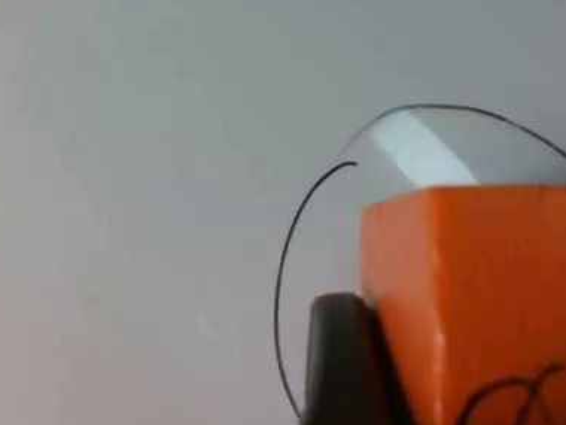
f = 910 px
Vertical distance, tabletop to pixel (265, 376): 0.000m
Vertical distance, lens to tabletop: 0.317m
